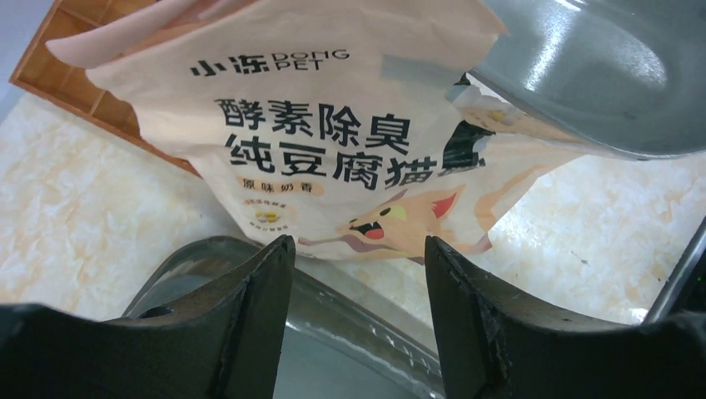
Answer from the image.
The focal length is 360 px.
Camera view: the orange compartmented organiser located at [55, 81] left or right of the gripper?
Answer: Left, as far as I can tell.
Looking at the image, how far left or right of the fingertips is the printed peach bag located at [292, 96]? (in mm)
Answer: Best guess: 34 millimetres left.
Ignoring left-right and up-down, how far ahead of the fingers along the gripper's axis is the orange compartmented organiser located at [55, 81]? (in mm)
Answer: About 262 millimetres, forward only.
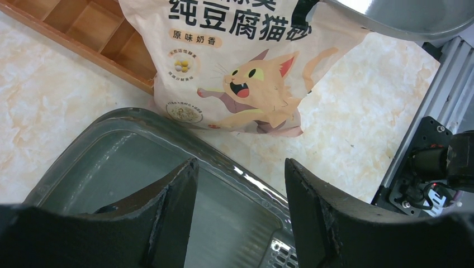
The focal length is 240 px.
Camera view: the orange compartmented organiser located at [86, 24] left or right of the gripper?
Answer: Left, as far as I can tell.
Looking at the image, how far left or right of the fingertips is the printed peach bag located at [244, 53]? (in mm)
Answer: Best guess: 3 millimetres right.
Ignoring left-right and up-down, how far ahead of the fingers along the gripper's axis is the printed peach bag located at [244, 53]? (in mm)
Answer: About 130 millimetres, forward only.
